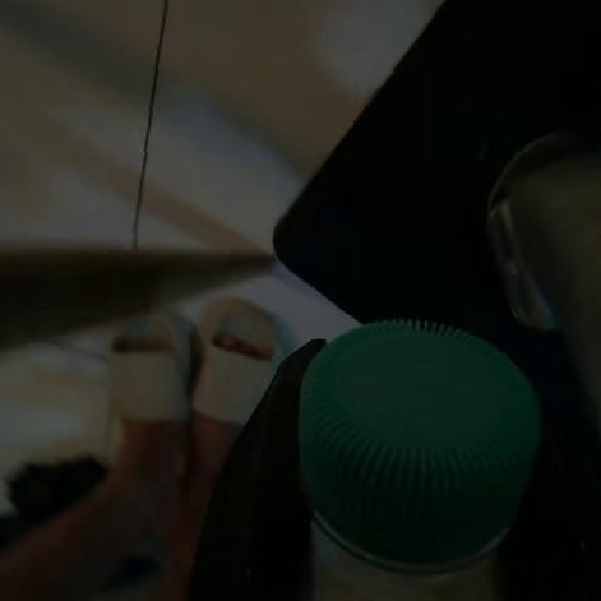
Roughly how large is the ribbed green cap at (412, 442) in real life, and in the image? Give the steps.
Real size: about 3.0 cm
Opposite edges: (298, 432), (535, 453)
Apparent size = sqrt((535 - 298)^2 + (453 - 432)^2) = 238 px
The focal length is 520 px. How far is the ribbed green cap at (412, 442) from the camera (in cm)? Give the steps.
Distance from the camera = focal length * real size / apparent size = 520 * 3.0 / 238 = 6.6 cm
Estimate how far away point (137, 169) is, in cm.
56.9
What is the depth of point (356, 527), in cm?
6.2
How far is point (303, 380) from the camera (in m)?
0.071
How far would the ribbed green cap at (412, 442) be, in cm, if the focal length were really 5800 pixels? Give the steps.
Distance from the camera = focal length * real size / apparent size = 5800 * 3.0 / 238 = 73.1 cm
